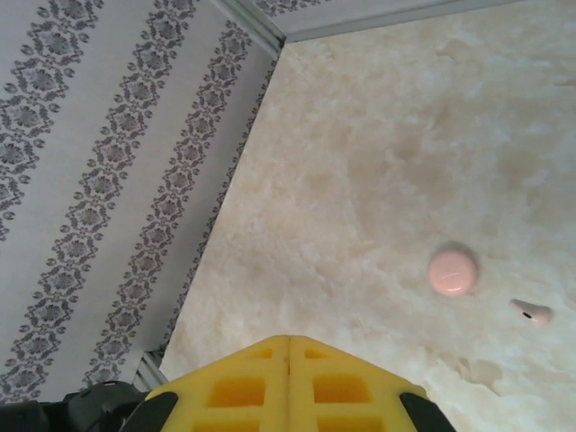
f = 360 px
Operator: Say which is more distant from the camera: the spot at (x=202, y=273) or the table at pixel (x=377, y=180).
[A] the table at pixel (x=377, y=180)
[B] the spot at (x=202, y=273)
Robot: B
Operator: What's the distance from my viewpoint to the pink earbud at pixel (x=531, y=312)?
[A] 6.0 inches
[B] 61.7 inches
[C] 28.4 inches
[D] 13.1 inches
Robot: D
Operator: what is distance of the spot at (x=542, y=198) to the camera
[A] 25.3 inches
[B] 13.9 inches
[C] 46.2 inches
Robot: B
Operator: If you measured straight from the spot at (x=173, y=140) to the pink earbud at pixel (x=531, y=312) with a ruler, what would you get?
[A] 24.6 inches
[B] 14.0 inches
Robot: A
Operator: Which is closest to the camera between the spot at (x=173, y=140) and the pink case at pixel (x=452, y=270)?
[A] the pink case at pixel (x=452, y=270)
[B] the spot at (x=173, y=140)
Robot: A
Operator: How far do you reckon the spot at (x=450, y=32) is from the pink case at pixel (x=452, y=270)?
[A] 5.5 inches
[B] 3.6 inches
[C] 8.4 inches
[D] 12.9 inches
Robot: D
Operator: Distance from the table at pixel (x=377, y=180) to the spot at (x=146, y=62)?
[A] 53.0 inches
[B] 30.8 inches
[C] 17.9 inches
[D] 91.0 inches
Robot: C
